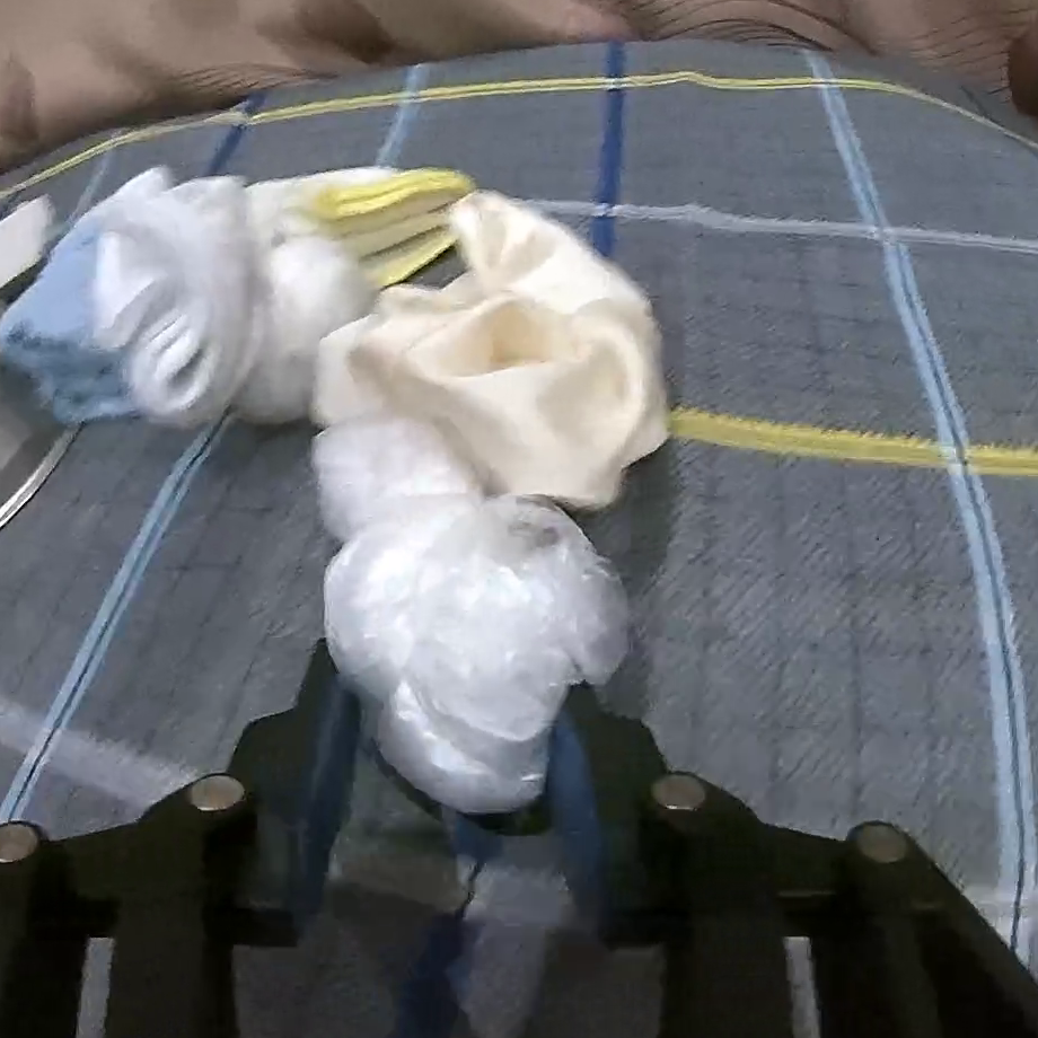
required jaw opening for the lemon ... not in view
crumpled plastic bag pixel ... x=466, y=631
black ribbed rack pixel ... black ribbed rack not found
